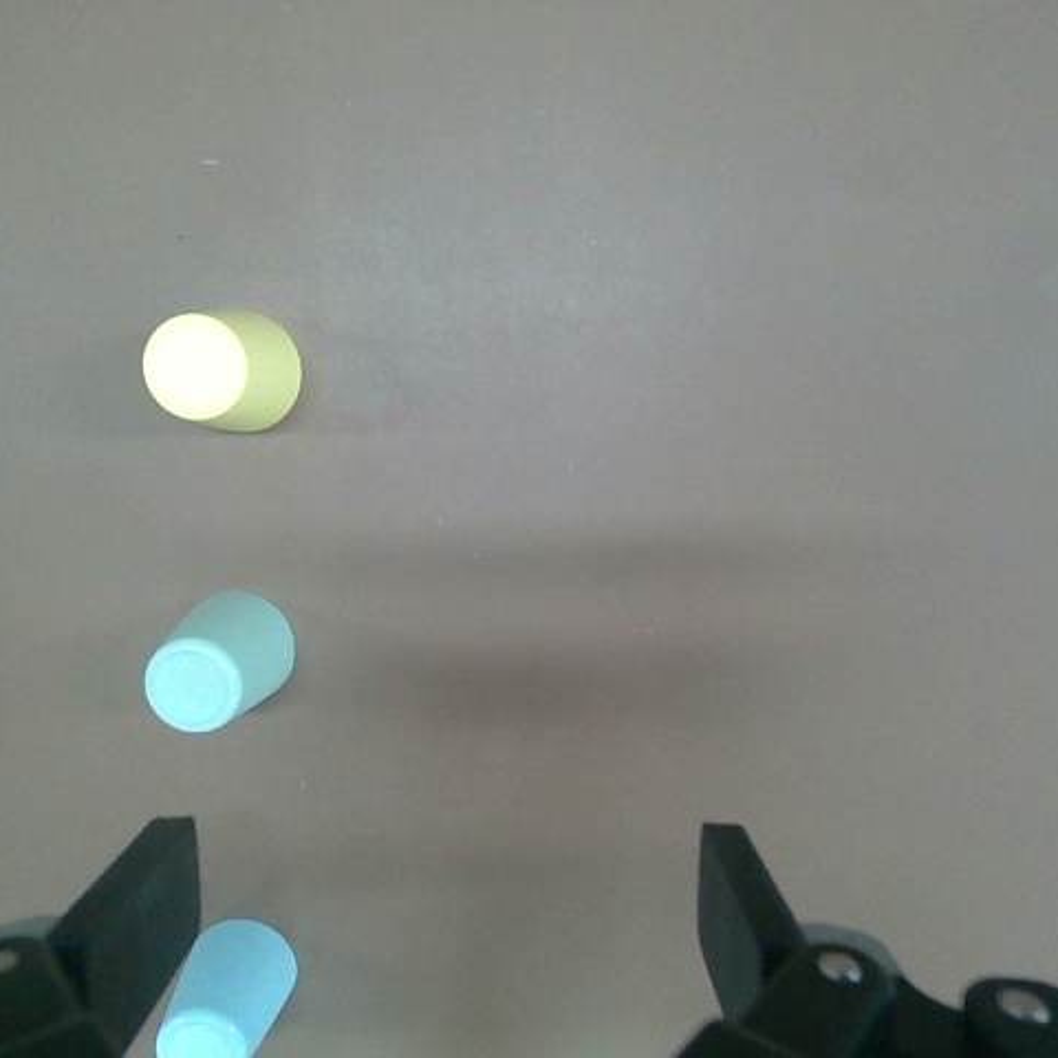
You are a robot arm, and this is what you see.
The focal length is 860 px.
Q: What's the actual width across the blue cup at pixel [228, 655]?
A. 0.127 meters
B. 0.068 meters
A: B
Q: What is the maximum extent of the blue cup at pixel [228, 655]?
A. 0.098 meters
B. 0.189 meters
C. 0.364 meters
D. 0.702 meters
A: A
